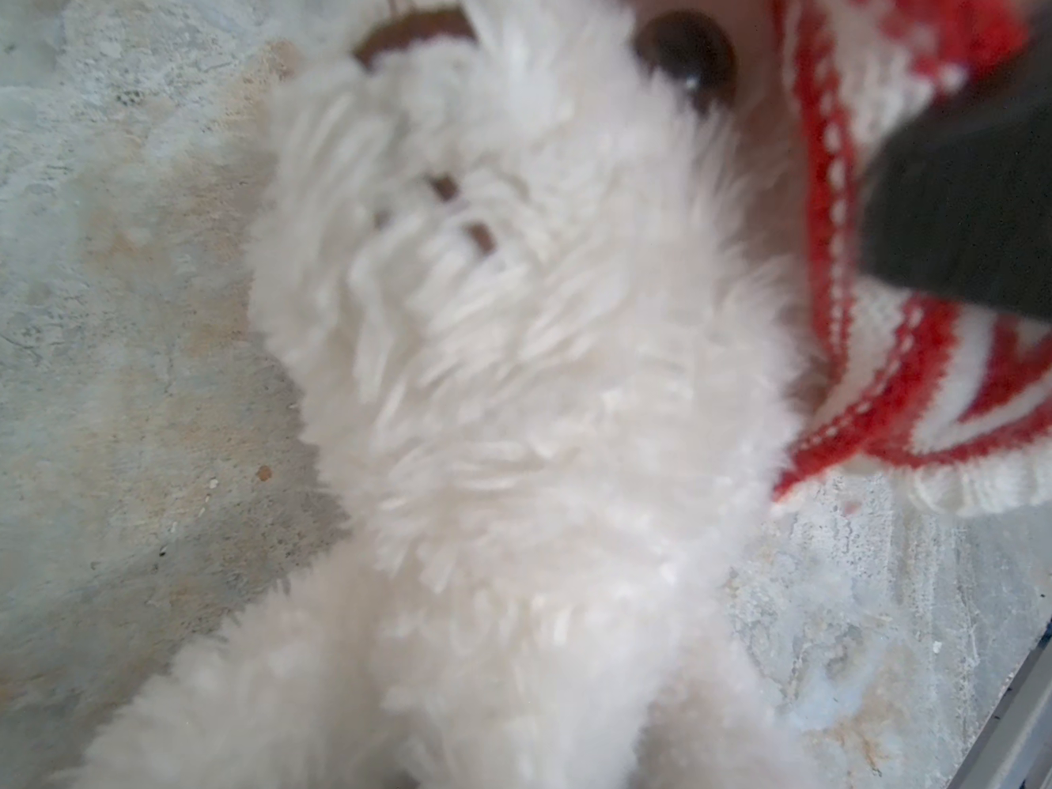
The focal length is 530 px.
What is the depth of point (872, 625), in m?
0.201
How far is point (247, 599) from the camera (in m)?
0.136
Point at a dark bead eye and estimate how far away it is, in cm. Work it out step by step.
Location: (683, 45)
Endpoints: (652, 19), (734, 90)
Size in the image = sqrt((734 - 652)**2 + (90 - 19)**2) = 108 px
Physical size ~ 1.3 cm
Distance from the camera = focal length * physical size / size in the image = 530 * 1.3 / 108 = 6.4 cm
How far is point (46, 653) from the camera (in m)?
0.121
